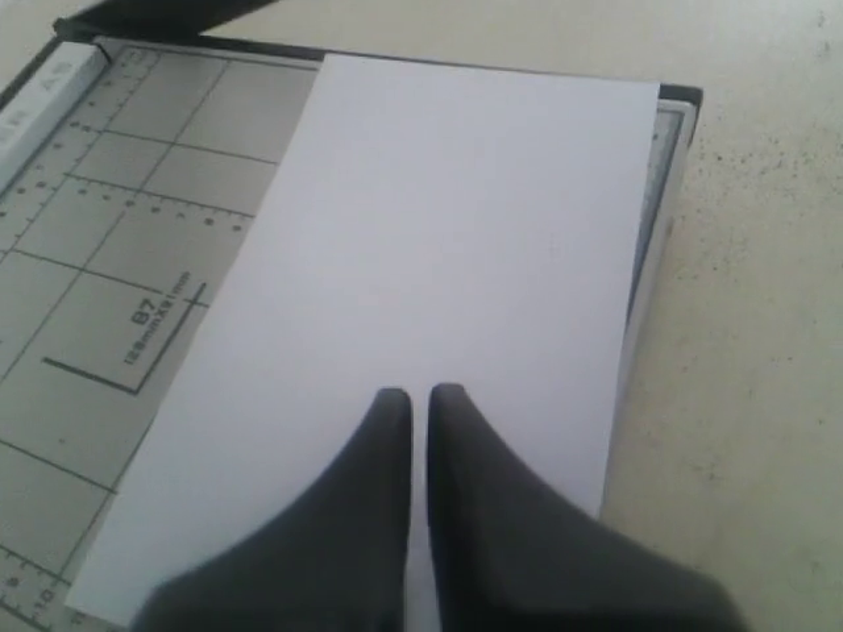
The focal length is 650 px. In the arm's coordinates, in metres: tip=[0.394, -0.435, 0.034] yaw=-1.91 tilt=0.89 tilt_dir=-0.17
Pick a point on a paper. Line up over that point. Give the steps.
Paper: pixel (443, 233)
Spot straight below the gripper: (446, 484)
Offset right in the picture ≈ 0.000 m
Offset up in the picture ≈ 0.065 m
Picture right, in the arm's axes = (cos(yaw), sin(yaw)) = (cos(-1.91), sin(-1.91)) = (-0.333, -0.943)
Picture up, in the arm's axes = (-sin(yaw), cos(yaw)) = (0.943, -0.333)
Move = offset right × picture right + offset up × picture up = 0.000 × (-0.333, -0.943) + 0.065 × (0.943, -0.333) = (0.061, -0.022) m
Goal = tip + move = (0.394, -0.435) + (0.061, -0.022) = (0.455, -0.457) m
Length of the move = √(0.061² + (-0.022)²) = 0.065 m
Lined up to begin with (within 0.02 m)? 0.065 ≥ 0.02, so no
